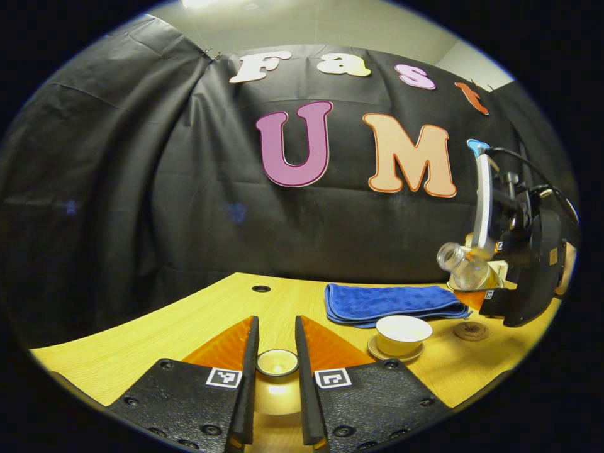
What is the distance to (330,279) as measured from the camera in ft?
2.124

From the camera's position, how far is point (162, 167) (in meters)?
0.518

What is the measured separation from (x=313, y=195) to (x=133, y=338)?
61.1cm

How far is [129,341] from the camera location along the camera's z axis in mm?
158

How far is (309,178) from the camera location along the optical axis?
0.590 metres

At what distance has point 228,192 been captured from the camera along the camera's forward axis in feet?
2.180

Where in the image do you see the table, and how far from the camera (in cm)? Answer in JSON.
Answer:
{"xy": [178, 326], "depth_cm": 24.7}

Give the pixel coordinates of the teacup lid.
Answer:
(277, 363)

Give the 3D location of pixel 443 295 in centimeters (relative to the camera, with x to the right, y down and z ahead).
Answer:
(35.0, 18.2, 37.1)

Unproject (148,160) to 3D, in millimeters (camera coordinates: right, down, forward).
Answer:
(-481, -249, 471)

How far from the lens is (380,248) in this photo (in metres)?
0.612

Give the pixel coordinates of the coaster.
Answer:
(471,331)

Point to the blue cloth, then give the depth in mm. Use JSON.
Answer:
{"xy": [389, 303], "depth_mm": 382}

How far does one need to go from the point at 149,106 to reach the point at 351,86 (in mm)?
771

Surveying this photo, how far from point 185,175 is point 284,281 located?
523 millimetres

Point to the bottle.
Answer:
(464, 264)

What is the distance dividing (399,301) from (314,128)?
0.561 metres

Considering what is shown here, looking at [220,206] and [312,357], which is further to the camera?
[220,206]

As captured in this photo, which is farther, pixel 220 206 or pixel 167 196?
pixel 220 206

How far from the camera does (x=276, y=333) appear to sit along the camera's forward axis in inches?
11.52

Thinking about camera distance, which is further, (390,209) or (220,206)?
(220,206)

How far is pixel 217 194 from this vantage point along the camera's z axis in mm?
659
